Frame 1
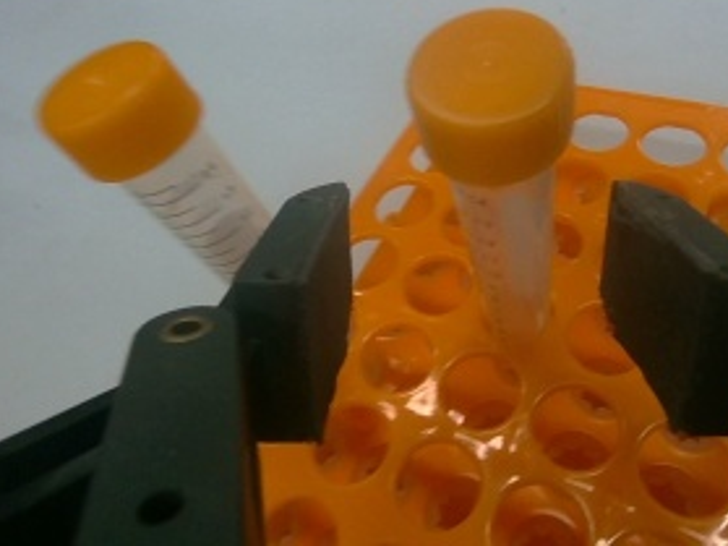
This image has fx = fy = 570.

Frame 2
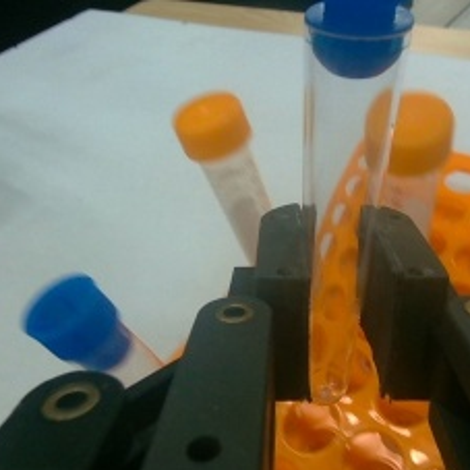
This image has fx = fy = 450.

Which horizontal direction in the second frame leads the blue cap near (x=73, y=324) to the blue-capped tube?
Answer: right
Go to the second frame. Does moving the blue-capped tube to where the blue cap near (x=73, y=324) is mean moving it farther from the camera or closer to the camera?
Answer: farther
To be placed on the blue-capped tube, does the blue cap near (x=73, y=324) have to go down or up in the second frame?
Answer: up
